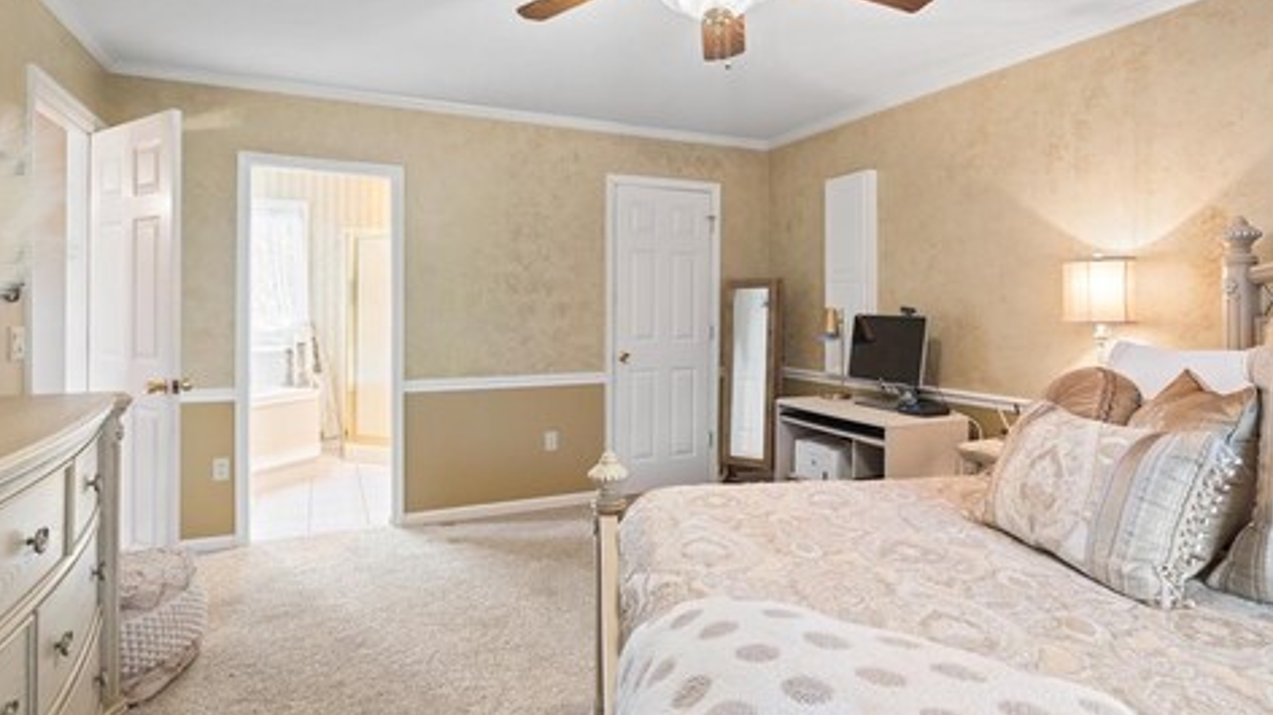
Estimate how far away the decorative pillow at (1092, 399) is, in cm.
190.3
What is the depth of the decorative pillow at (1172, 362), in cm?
196.2
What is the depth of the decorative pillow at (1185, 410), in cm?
158.3
